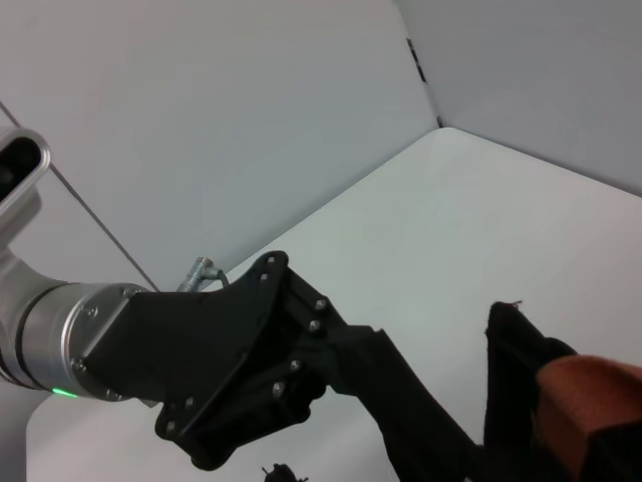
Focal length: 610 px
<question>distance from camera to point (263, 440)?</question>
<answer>19.6in</answer>
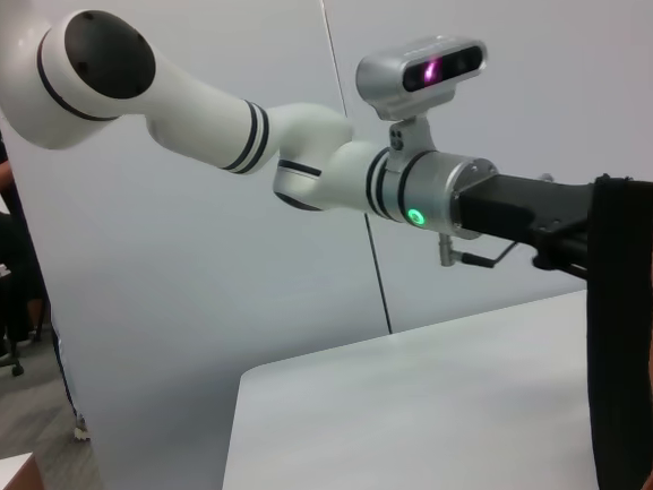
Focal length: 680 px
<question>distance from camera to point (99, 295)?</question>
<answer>32.7in</answer>
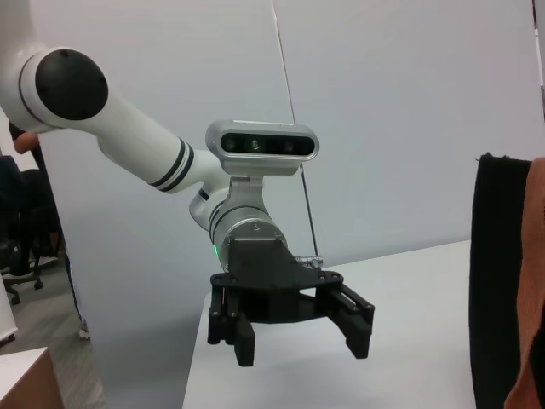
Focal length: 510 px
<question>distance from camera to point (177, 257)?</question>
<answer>33.1in</answer>
